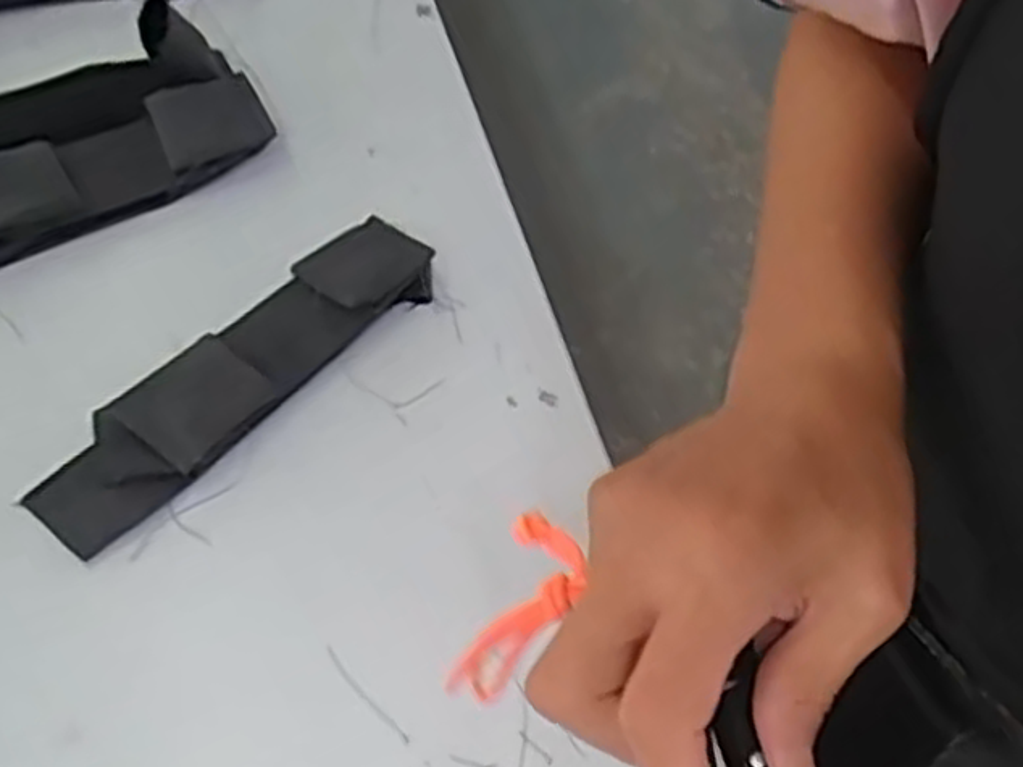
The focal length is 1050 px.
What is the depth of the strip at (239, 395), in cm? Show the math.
Endpoints: (43, 524), (415, 240)
True size ~ 20.1 cm
Apparent size = sqrt((415 - 43)**2 + (524 - 240)**2) = 468 px
Distance = focal length * true size / apparent size = 1050 * 20.1 / 468 = 45.1 cm
